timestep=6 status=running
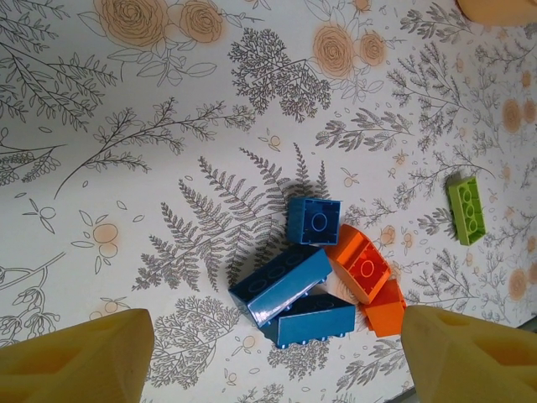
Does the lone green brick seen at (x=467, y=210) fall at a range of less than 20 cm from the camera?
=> No
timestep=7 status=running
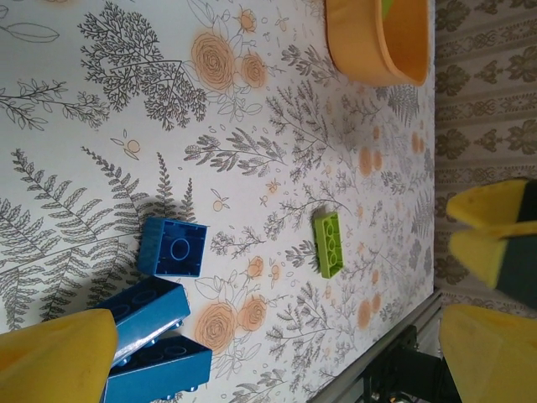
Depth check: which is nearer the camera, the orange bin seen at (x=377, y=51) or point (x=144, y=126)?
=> Point (x=144, y=126)
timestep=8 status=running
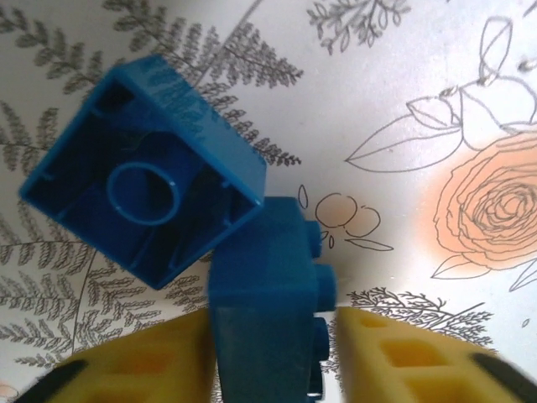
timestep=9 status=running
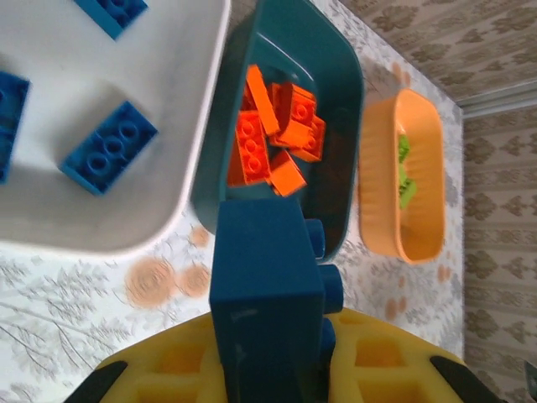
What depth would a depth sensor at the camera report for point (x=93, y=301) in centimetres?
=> 23.5 cm
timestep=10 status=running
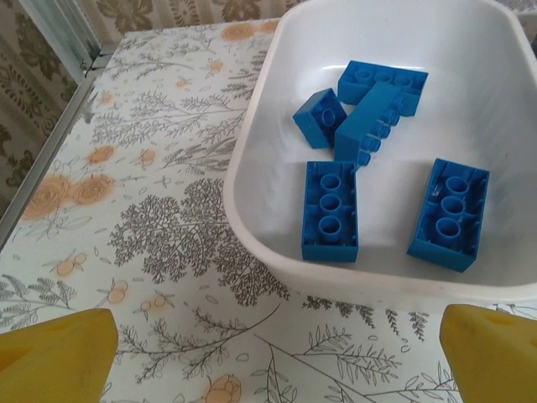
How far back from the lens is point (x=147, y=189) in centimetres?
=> 25.6 cm
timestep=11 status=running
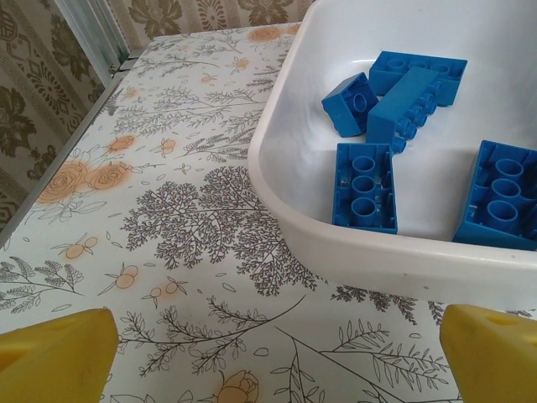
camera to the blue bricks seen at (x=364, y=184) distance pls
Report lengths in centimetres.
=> 18.4 cm
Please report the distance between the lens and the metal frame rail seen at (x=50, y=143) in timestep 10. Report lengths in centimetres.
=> 33.7 cm
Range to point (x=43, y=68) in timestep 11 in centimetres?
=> 35.3 cm
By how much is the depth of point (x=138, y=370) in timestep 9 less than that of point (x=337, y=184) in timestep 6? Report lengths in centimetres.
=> 20.1 cm
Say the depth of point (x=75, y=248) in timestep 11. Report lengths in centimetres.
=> 21.1 cm
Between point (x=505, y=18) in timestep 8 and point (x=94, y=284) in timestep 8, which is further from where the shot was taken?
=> Point (x=94, y=284) in timestep 8
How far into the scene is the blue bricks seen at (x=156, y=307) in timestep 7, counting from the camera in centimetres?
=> 16.8 cm
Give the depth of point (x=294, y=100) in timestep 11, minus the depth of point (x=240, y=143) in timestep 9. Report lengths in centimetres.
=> -9.5 cm
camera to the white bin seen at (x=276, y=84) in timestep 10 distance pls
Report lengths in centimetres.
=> 23.3 cm
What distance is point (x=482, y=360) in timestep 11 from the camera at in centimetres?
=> 7.6 cm
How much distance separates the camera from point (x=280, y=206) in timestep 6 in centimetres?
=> 23.9 cm
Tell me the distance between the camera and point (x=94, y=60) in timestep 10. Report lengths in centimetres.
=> 42.2 cm
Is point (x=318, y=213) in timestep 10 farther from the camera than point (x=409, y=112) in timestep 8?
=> Yes
